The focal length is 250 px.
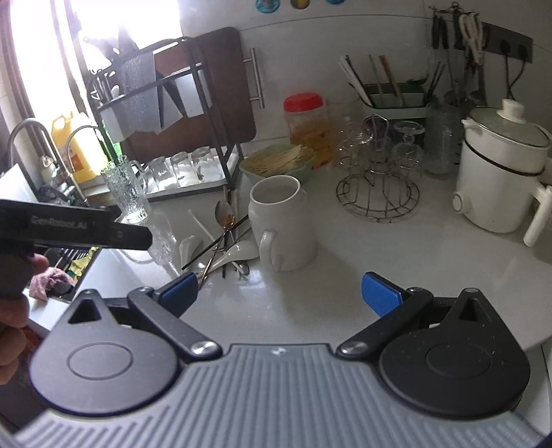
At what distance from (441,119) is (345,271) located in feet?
1.141

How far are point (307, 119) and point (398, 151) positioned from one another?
215 mm

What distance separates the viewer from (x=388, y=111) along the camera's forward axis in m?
0.481

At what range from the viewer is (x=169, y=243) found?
48.1 centimetres

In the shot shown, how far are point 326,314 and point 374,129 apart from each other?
325mm

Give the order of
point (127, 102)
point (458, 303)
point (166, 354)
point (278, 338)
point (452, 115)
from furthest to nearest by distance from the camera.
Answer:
1. point (127, 102)
2. point (452, 115)
3. point (278, 338)
4. point (458, 303)
5. point (166, 354)

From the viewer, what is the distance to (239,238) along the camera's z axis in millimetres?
445

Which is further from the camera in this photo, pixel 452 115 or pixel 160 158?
pixel 160 158

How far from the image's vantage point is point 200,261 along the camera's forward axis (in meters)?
0.427

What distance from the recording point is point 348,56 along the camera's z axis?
0.512 m

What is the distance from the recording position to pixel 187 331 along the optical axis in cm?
6.1

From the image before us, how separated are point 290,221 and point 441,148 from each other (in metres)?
0.333

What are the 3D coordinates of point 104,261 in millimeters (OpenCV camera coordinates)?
(-406, 113, 475)

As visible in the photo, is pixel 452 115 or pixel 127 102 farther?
pixel 127 102

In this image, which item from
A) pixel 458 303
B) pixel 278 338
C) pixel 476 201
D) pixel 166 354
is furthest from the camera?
pixel 476 201

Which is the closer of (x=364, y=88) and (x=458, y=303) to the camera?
(x=458, y=303)

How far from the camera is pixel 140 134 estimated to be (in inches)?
23.14

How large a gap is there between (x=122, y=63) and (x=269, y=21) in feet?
1.137

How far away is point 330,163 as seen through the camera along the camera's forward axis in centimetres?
60.9

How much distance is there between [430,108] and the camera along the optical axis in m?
0.436

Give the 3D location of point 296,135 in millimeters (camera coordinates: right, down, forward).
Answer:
(37, -179, 571)

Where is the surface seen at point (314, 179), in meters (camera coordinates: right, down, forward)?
(0.077, -0.074, 0.565)

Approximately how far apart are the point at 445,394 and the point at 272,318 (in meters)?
0.310
